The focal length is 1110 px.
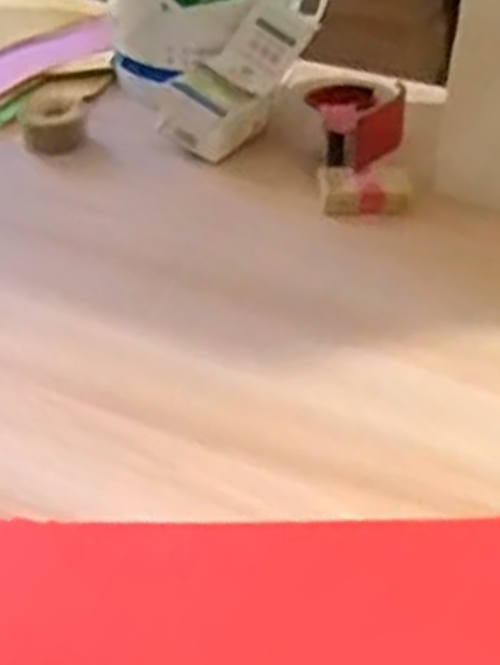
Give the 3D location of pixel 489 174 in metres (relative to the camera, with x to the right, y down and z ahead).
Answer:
(0.228, -0.151, 1.108)

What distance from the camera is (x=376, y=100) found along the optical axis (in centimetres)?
122.1

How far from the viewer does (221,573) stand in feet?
1.60

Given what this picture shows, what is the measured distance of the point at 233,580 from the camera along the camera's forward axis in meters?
0.49

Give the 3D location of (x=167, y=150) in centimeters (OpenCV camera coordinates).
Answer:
(-9.1, -19.7, 121.7)

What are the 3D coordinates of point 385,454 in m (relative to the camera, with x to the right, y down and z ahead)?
(0.105, 0.096, 0.879)

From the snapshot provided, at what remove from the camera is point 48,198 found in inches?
45.00

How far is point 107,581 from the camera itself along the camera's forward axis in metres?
0.47

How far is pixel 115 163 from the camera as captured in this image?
1212 mm

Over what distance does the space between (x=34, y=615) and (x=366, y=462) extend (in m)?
0.45

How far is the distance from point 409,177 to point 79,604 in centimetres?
76.4

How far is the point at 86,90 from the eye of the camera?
131.8 centimetres

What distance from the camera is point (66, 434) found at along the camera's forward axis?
2.869ft

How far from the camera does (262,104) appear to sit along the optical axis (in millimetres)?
1210

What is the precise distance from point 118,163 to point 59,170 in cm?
6.4
